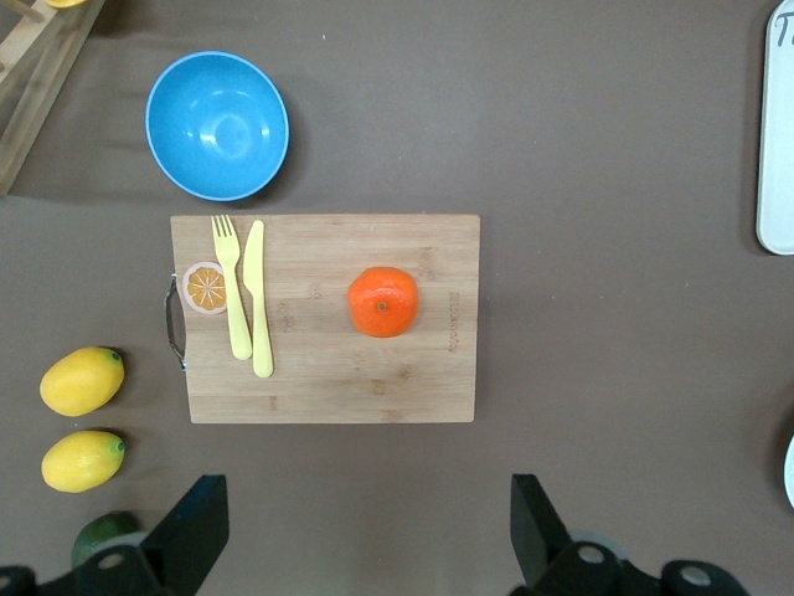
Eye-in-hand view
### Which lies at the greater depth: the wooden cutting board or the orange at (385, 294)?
The wooden cutting board

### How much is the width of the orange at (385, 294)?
6.9 centimetres

